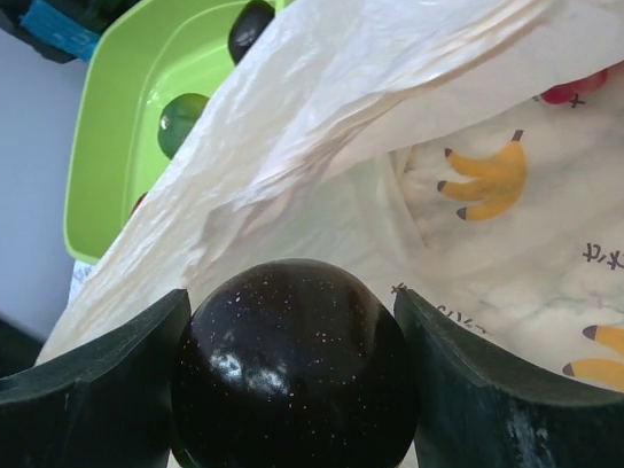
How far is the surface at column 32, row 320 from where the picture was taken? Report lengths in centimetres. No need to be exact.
71
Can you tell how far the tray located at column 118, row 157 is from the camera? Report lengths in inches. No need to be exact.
23
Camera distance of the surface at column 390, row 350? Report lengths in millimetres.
110
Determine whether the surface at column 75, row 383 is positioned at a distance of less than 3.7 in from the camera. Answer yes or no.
yes
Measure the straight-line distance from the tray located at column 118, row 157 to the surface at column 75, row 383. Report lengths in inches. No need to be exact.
22
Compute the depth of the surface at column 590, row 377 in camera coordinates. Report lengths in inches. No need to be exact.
9
